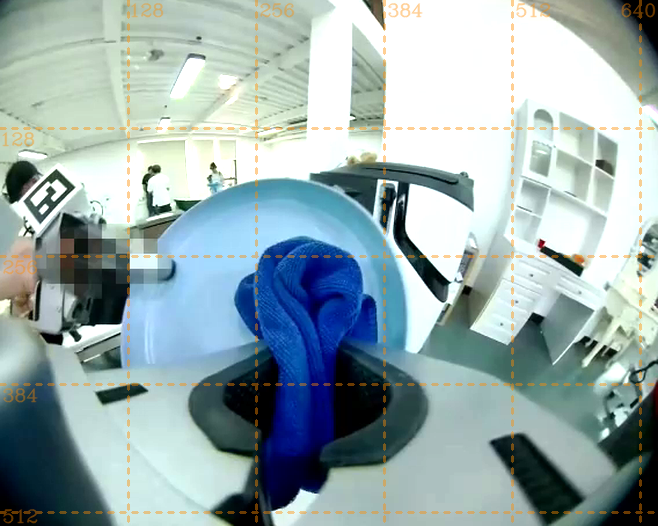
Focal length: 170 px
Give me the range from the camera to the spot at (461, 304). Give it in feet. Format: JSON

{"value_ft": 5.4}

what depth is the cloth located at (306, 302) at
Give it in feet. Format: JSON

{"value_ft": 0.3}

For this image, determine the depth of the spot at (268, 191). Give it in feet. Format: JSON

{"value_ft": 0.5}

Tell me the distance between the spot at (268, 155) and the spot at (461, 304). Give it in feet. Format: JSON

{"value_ft": 19.5}

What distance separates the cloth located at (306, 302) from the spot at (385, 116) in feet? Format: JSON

{"value_ft": 7.2}

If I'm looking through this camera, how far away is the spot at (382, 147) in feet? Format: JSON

{"value_ft": 5.4}

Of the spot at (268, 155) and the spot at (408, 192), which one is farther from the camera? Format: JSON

{"value": "spot at (268, 155)"}

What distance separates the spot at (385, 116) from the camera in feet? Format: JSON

{"value_ft": 4.9}

